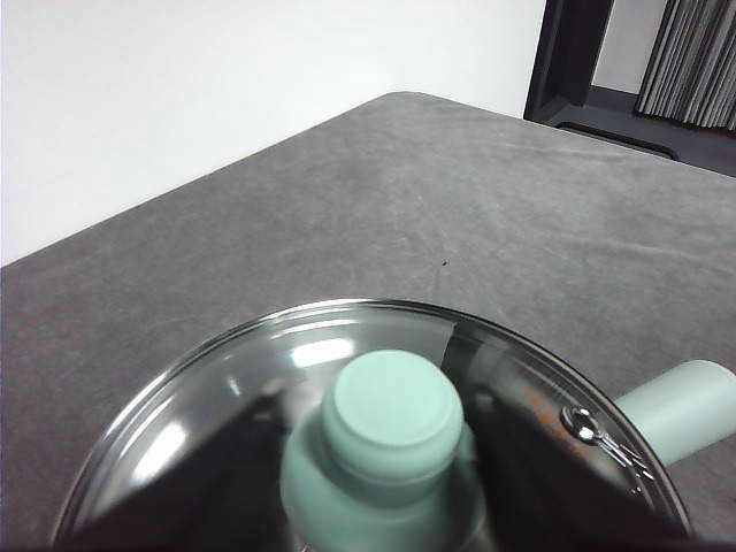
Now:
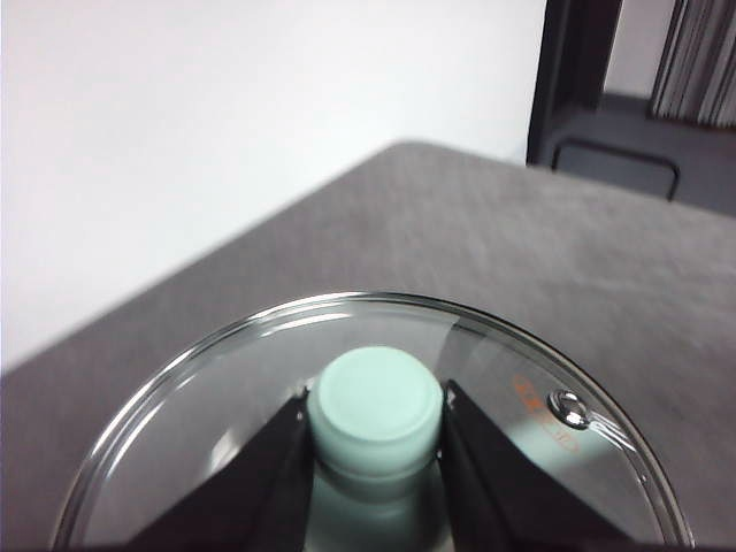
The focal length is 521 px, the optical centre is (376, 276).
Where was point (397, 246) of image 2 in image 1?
[395, 197]
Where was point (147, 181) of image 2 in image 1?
[88, 88]
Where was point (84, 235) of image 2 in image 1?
[0, 148]
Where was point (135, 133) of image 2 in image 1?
[73, 22]
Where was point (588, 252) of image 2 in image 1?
[617, 214]
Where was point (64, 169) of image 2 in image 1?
out of view
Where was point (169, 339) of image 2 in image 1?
[107, 288]
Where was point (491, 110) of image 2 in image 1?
[491, 76]
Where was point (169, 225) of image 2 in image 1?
[116, 152]
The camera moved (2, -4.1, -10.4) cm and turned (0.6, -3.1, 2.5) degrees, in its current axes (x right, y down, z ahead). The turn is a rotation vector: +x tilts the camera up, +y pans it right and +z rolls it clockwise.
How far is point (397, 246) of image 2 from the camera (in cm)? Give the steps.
In image 1: (395, 197)
Lens distortion: small
Corrected for the turn = (395, 197) rotated by (-0.6, 3.1, -2.5) degrees = (420, 201)
Parallax in y = 201 − 246 = -45 px
Pixels from centre = 201 − 276 = -75 px
Depth = (focal length × move down − pixels from centre × move ahead) ÷ parallax = (521 × (-4.1) − (-75) × (-10.4)) ÷ (-45) = (-2136.1 − 780) ÷ (-45) = -2916.1 ÷ (-45) = 64.8 cm
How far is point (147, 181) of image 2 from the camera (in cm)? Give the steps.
In image 1: (88, 88)
Lens distortion: small
Corrected for the turn = (88, 88) rotated by (-0.6, 3.1, -2.5) degrees = (117, 111)
Parallax in y = 111 − 181 = -70 px
Pixels from centre = 111 − 276 = -165 px
Depth = (focal length × move down − pixels from centre × move ahead) ÷ parallax = (521 × (-4.1) − (-165) × (-10.4)) ÷ (-70) = (-2136.1 − 1716) ÷ (-70) = -3852.1 ÷ (-70) = 55.0 cm
